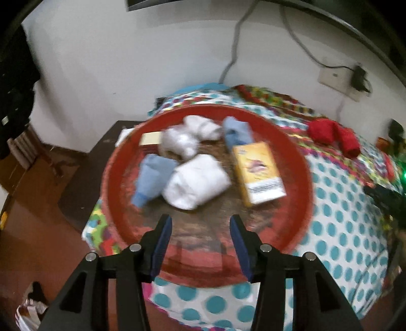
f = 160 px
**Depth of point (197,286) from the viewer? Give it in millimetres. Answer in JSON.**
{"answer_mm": 124}

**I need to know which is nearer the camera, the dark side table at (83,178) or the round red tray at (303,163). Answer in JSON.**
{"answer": "round red tray"}

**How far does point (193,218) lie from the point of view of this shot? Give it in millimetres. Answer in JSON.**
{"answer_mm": 206}

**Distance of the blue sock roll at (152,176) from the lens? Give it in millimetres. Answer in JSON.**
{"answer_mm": 185}

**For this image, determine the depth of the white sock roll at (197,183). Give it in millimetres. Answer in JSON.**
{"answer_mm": 188}

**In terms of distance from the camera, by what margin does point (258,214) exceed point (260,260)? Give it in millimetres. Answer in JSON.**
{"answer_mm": 133}

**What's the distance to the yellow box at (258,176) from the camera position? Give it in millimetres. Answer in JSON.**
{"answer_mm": 198}

